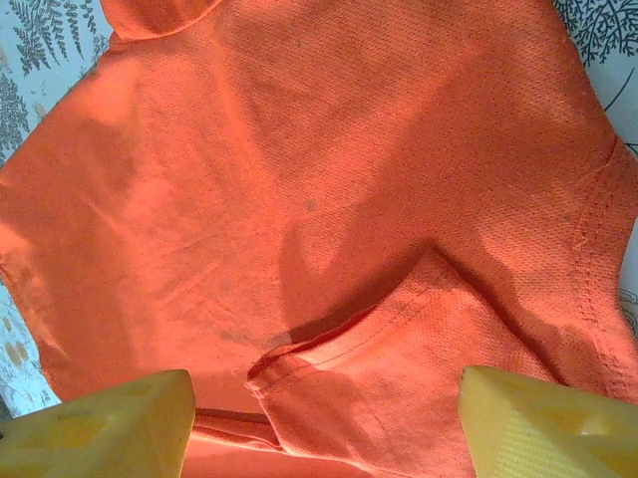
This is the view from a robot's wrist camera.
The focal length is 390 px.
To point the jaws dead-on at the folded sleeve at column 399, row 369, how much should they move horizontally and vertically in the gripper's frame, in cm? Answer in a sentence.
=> It's 3.9 cm right and 7.2 cm down.
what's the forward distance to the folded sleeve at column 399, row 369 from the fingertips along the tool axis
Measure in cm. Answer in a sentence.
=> That'd be 8.0 cm.
